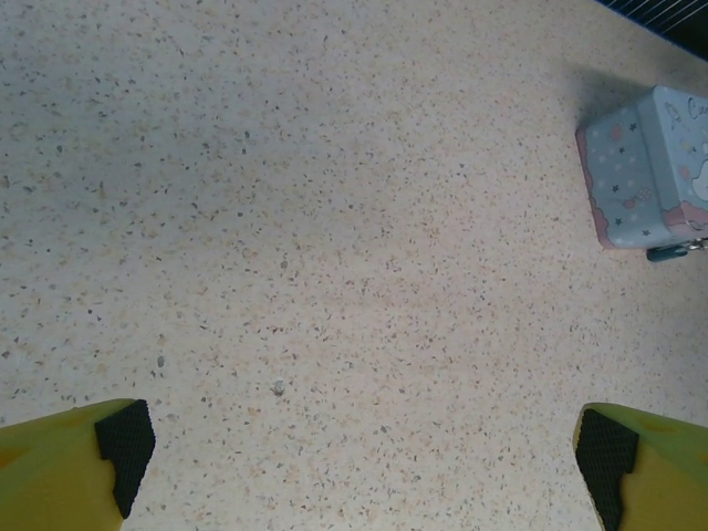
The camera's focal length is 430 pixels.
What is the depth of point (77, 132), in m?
0.223
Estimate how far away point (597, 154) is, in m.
0.400
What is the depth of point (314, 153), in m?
0.285
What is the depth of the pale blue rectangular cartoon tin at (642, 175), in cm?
36.7
